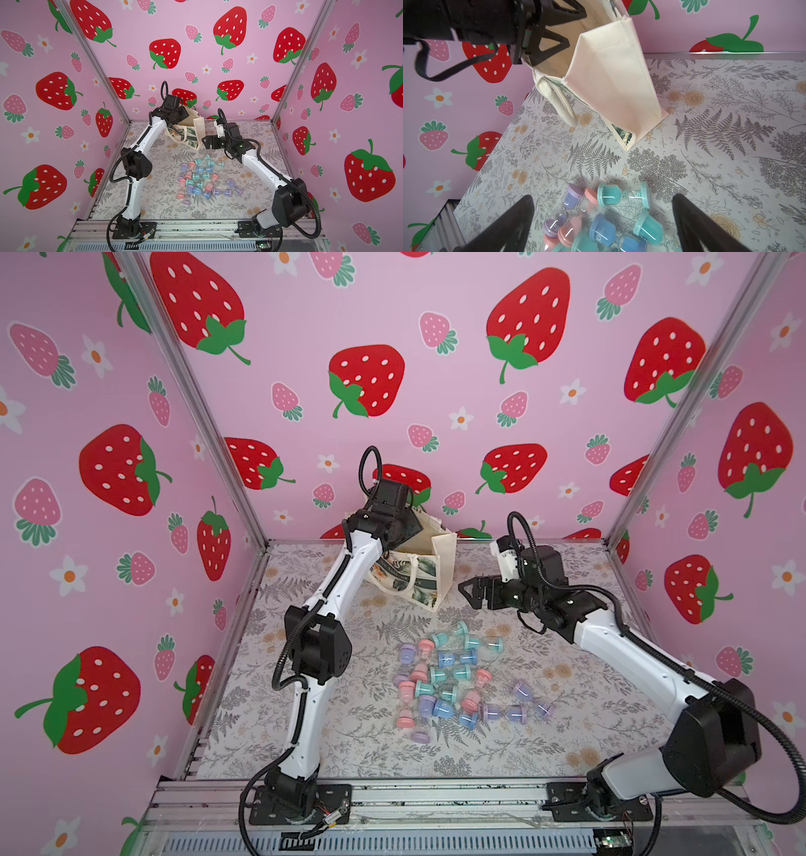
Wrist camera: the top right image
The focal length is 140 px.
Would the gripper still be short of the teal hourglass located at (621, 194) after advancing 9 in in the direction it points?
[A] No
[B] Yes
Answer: A
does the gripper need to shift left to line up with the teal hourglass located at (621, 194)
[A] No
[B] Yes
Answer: A
